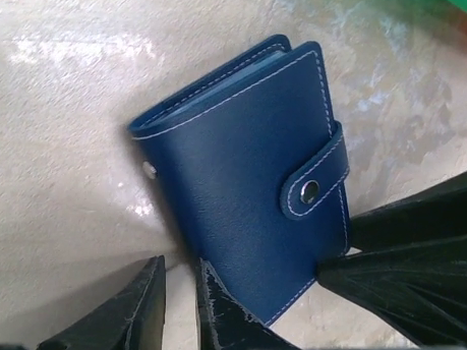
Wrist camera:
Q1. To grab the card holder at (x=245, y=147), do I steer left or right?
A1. Right

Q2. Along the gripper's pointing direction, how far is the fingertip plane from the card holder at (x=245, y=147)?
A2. 1 inch

